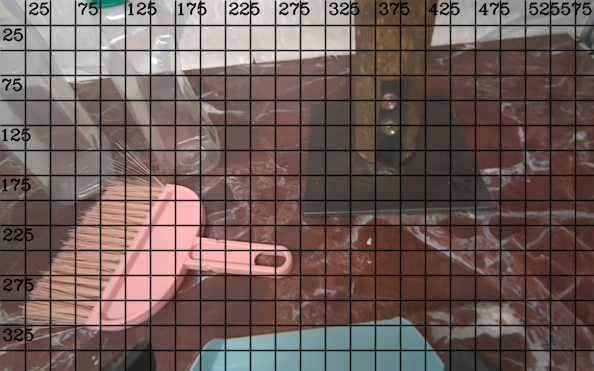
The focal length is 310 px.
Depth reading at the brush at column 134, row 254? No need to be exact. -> The brush at column 134, row 254 sits 10 inches from the camera.
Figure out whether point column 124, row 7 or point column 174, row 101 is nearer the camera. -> When point column 174, row 101 and point column 124, row 7 are compared by distance to the camera, the closer is point column 124, row 7.
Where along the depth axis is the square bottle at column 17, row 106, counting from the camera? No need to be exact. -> Measured from the camera, the square bottle at column 17, row 106 is 10 inches away.
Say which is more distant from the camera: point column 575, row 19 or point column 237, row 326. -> Ranking point column 575, row 19 and point column 237, row 326 by depth, the farther comes out as point column 575, row 19.
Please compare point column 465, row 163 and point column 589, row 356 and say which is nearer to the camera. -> When point column 465, row 163 and point column 589, row 356 are compared by distance to the camera, the closer is point column 589, row 356.
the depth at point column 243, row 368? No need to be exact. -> The picture puts point column 243, row 368 at a depth of 7 inches.
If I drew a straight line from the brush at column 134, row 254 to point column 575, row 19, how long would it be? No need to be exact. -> The distance from the brush at column 134, row 254 to point column 575, row 19 is 23 inches.
